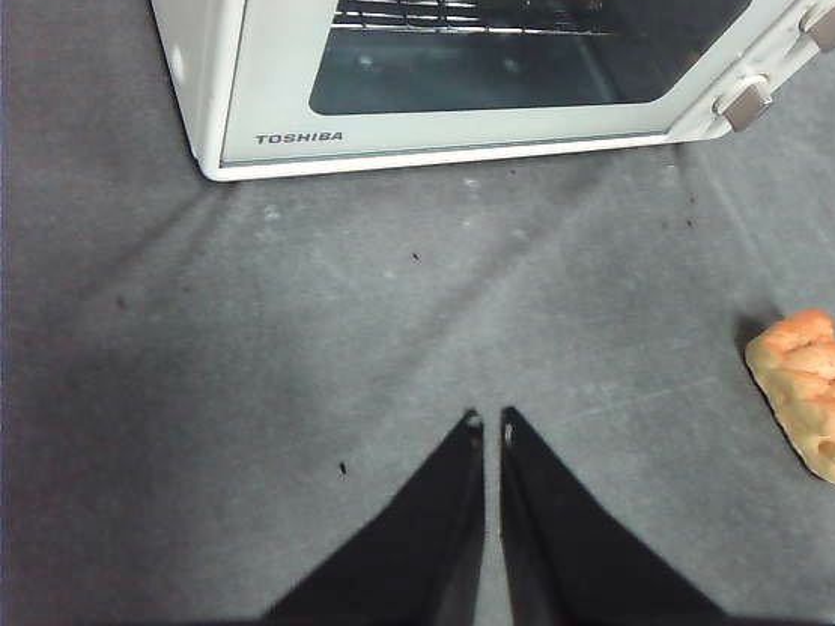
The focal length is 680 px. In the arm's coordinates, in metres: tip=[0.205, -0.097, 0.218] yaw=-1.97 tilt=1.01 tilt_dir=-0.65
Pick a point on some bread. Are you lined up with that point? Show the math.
Bread: pixel (823, 395)
Going straight down, the gripper lands at: (317, 586)
Offset right in the image ≈ 0.276 m
Offset up in the image ≈ 0.115 m
Image right, in the arm's axes = (cos(yaw), sin(yaw)) = (cos(-1.97), sin(-1.97)) = (-0.389, -0.921)
Image up, in the arm's axes = (-sin(yaw), cos(yaw)) = (0.921, -0.389)
Move = offset right × image right + offset up × image up = 0.276 × (-0.389, -0.921) + 0.115 × (0.921, -0.389) = (-0.001, -0.299) m
Goal = tip + move = (0.205, -0.097) + (-0.001, -0.299) = (0.204, -0.396) m
Length of the move = √((-0.001)² + (-0.299)²) = 0.299 m
Lined up (within 0.02 m)? 0.299 ≥ 0.02, so no
